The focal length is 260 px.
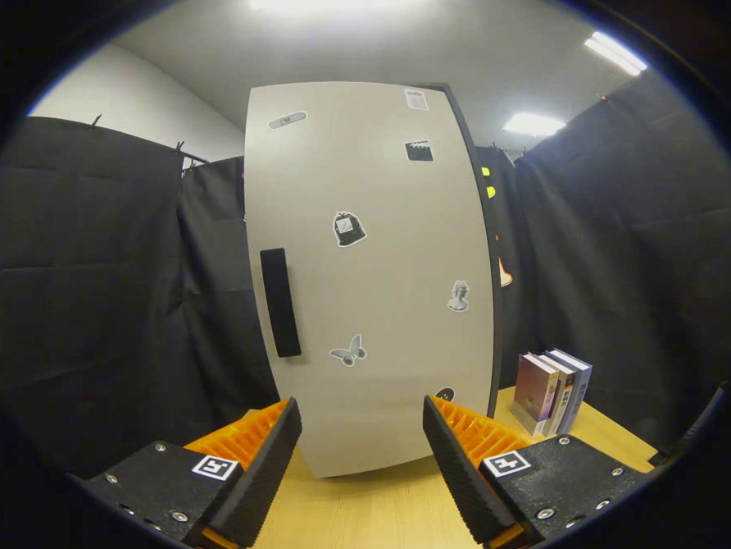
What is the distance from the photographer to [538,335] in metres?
0.972

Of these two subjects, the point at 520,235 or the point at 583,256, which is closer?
the point at 583,256

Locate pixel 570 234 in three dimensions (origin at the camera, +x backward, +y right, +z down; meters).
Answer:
(-0.835, 0.851, -0.198)

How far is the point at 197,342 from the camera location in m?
0.843

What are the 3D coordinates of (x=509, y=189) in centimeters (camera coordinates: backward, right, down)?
(-112.3, 72.3, -49.7)

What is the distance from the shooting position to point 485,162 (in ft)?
3.790

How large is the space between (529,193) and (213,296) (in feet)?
4.899

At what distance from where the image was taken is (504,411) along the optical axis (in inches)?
22.26

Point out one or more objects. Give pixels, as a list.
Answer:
- light wooden tabletop [366, 523]
- black vertical bar handle [279, 302]
- tall pale grey cabinet door [370, 277]

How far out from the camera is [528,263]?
105.1 centimetres

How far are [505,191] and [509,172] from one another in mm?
145

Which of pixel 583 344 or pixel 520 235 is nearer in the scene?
pixel 583 344

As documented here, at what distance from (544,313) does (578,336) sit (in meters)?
0.216

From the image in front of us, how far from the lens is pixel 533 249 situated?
103.5 centimetres

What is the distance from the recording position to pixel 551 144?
0.839 m

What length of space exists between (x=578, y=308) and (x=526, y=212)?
580 millimetres

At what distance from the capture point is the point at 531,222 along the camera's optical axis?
104.7 cm
